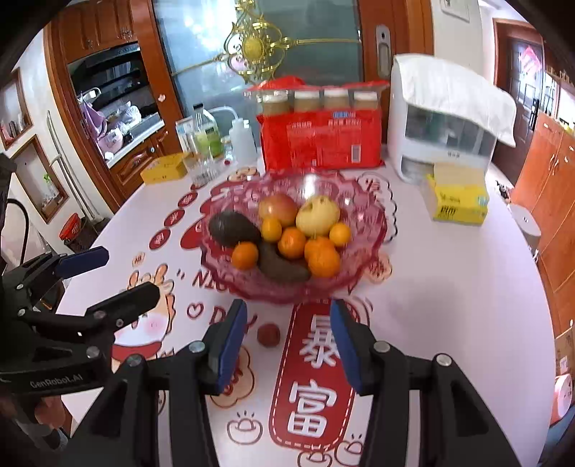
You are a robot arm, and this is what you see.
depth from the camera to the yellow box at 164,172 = 58.3 centimeters
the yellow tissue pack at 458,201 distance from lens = 31.8 centimeters
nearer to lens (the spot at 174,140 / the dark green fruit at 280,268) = the dark green fruit at 280,268
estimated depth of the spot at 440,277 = 28.6 centimeters
